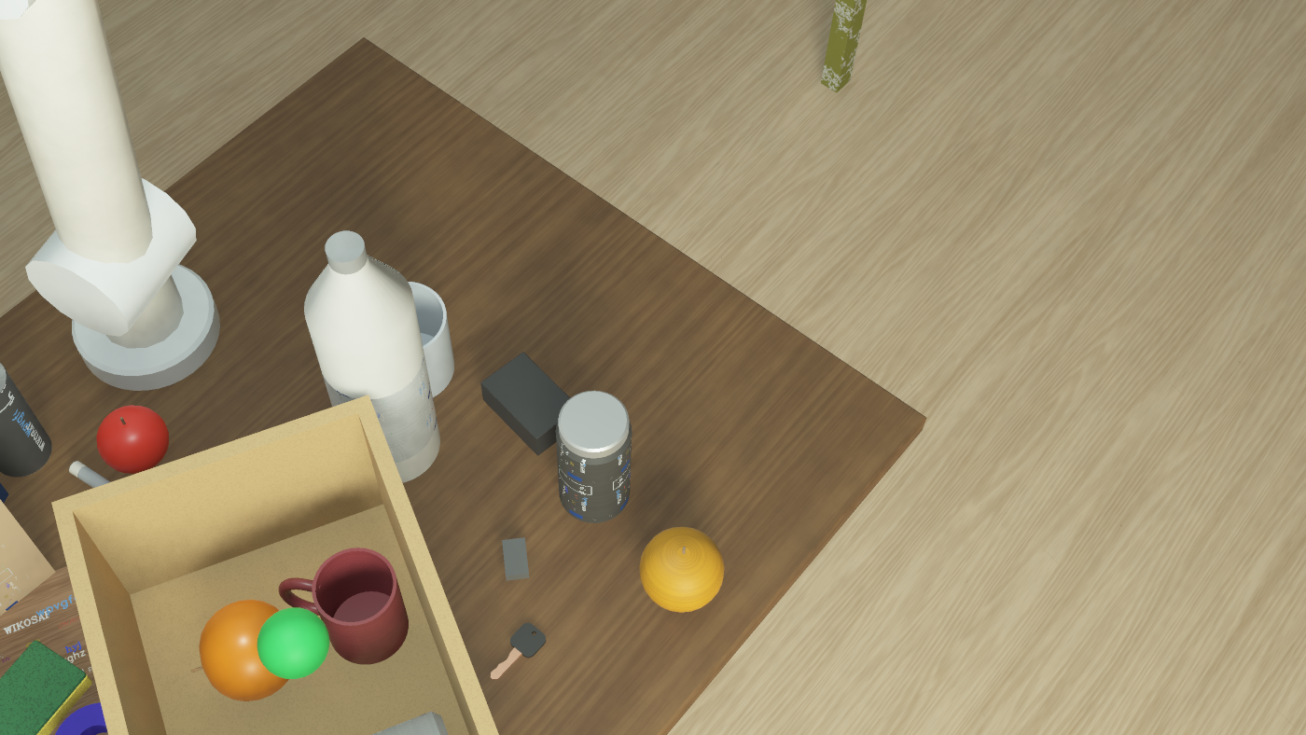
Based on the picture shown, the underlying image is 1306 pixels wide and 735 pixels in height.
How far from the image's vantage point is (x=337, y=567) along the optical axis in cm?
125.3

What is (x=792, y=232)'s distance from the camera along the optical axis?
2.47m

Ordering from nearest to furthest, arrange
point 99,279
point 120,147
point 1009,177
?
point 120,147
point 99,279
point 1009,177

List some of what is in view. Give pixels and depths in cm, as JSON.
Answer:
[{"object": "ball", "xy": [293, 643], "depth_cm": 116.8}, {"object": "key", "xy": [521, 646], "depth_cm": 129.5}]

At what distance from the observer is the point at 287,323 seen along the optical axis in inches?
57.83

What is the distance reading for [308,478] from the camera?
1274 mm

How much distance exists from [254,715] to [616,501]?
0.36 meters

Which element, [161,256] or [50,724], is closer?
[50,724]

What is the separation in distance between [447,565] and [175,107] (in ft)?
5.02

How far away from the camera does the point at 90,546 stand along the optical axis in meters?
1.19

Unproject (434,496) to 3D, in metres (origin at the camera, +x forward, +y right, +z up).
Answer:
(1.373, -0.202, -0.120)

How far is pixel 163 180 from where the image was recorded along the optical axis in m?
2.49

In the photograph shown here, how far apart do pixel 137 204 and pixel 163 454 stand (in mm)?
242

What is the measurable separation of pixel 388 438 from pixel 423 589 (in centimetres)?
19.0

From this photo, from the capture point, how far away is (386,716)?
1.26 m

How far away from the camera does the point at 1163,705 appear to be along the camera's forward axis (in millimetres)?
2056

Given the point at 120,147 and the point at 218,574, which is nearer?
the point at 120,147

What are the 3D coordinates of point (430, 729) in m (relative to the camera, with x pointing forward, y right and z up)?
(1.188, -0.178, -0.290)
